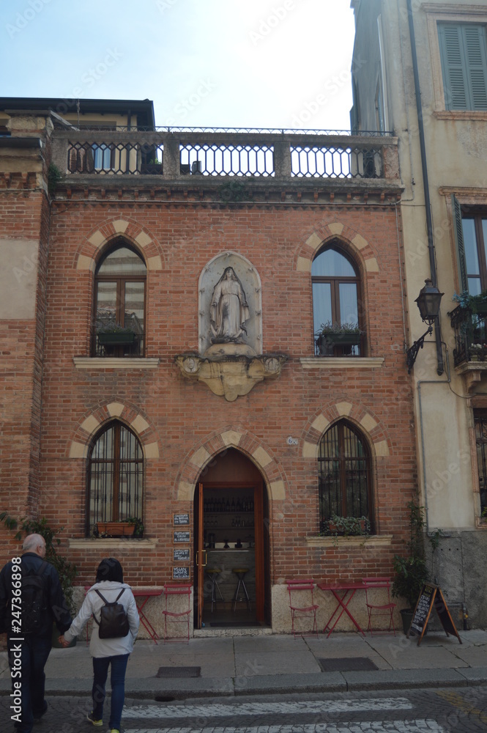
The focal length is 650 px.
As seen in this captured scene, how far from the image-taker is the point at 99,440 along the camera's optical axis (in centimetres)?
1186

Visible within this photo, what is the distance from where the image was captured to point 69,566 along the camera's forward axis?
35.8ft

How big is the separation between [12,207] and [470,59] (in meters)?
9.87

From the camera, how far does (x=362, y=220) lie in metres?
12.7

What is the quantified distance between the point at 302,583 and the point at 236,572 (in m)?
2.73

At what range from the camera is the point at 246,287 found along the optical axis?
40.5ft

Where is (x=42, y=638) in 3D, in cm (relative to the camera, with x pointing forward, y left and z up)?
(674, 210, -283)

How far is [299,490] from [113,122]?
11.2 metres

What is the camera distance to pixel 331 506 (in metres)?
11.9

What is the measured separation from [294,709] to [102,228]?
8.79 metres

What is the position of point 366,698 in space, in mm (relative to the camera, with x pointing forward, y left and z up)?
(8023, -1527, -4112)

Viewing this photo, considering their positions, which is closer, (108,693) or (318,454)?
(108,693)

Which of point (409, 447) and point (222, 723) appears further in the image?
point (409, 447)

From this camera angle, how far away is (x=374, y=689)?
27.4 ft

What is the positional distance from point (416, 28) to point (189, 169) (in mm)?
5742

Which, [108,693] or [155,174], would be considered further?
[155,174]

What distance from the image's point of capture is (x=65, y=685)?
8328mm

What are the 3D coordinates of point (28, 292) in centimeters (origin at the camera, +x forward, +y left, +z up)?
(1141, 380, 130)

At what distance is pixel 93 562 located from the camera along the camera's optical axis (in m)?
11.2

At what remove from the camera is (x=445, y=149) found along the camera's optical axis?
512 inches

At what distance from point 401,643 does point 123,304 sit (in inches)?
303
